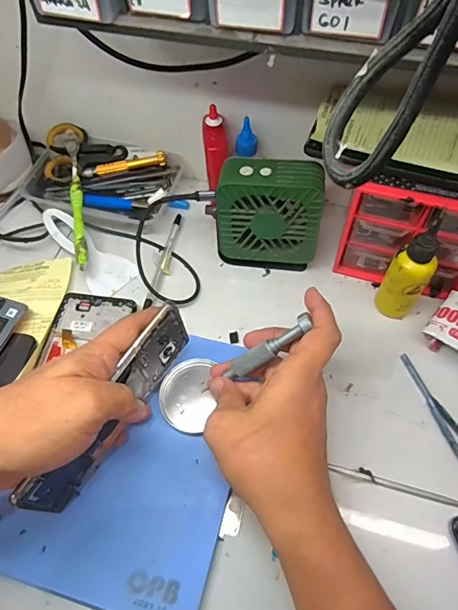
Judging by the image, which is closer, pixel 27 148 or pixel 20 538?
pixel 20 538

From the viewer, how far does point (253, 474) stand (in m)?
0.27

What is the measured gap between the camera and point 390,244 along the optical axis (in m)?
0.43

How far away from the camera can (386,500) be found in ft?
1.13

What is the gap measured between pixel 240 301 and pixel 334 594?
26.9cm

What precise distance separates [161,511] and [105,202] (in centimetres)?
33.2

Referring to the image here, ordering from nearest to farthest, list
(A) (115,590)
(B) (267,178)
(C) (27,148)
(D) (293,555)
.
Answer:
(D) (293,555)
(A) (115,590)
(B) (267,178)
(C) (27,148)

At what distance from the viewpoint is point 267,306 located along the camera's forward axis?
451 millimetres

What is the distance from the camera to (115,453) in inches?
14.18

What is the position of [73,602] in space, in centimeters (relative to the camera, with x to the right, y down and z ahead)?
(-11.2, 21.5, 31.7)

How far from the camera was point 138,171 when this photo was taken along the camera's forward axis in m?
0.51

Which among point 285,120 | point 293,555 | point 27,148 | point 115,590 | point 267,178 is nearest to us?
point 293,555

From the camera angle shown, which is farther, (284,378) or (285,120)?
(285,120)

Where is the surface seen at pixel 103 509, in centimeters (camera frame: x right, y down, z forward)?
(-9.7, 15.8, 34.0)

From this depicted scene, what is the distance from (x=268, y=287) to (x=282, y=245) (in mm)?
50

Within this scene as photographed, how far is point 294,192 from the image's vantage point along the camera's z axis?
0.38 metres

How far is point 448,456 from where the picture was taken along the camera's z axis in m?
0.36

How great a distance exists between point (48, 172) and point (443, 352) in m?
0.47

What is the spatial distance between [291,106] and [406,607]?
1.420ft

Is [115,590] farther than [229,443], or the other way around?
[115,590]

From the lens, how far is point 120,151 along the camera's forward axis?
51.4 cm

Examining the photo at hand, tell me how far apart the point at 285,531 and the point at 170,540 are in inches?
4.41

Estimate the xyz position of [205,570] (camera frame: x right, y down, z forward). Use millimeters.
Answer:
(-17, 191, 316)
